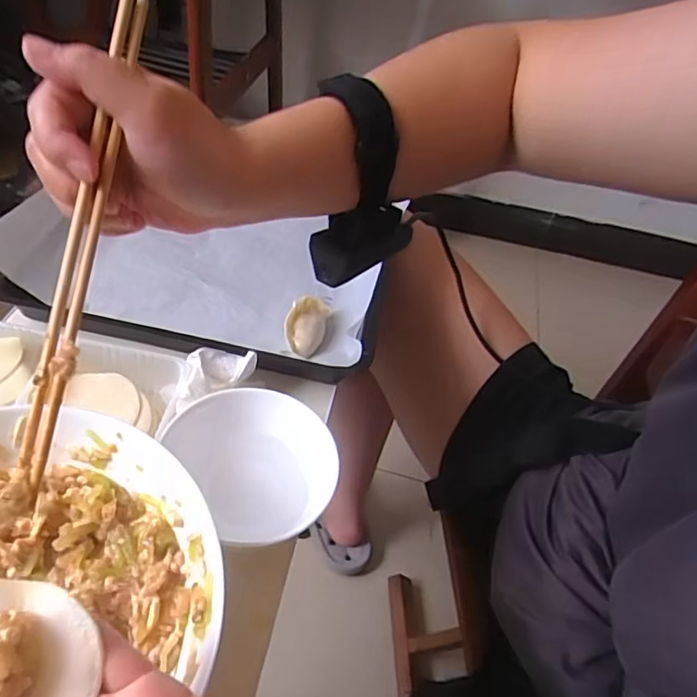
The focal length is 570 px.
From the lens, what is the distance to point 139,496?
1.047 ft

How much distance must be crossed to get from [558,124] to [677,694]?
293 mm

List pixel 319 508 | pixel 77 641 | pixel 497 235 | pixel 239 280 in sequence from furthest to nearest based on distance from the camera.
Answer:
pixel 497 235 > pixel 239 280 > pixel 319 508 > pixel 77 641

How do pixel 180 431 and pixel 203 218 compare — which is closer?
pixel 203 218

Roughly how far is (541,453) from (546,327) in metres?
1.325

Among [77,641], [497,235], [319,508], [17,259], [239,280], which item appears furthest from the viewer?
[497,235]

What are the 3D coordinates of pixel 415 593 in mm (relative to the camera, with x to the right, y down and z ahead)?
(97, 368, 865)

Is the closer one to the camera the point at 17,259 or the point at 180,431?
the point at 180,431

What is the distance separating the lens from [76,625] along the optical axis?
0.202m

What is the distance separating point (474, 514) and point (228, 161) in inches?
18.44

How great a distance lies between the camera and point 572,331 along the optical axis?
1744mm

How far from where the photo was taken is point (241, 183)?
277 mm

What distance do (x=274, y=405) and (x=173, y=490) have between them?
0.102 m

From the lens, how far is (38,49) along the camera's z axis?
22.3 cm

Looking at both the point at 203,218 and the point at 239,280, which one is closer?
the point at 203,218

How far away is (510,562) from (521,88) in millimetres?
321

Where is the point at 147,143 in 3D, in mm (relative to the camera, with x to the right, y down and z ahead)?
(-88, -89, 243)

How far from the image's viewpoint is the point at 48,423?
22.3 centimetres

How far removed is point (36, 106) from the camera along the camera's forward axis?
23.1 cm

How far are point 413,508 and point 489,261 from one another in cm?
84.4

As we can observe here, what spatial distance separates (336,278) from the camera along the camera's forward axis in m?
0.362

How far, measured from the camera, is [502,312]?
65.0 centimetres

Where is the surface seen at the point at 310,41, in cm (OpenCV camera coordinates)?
(-9.0, -67.3, 127.0)
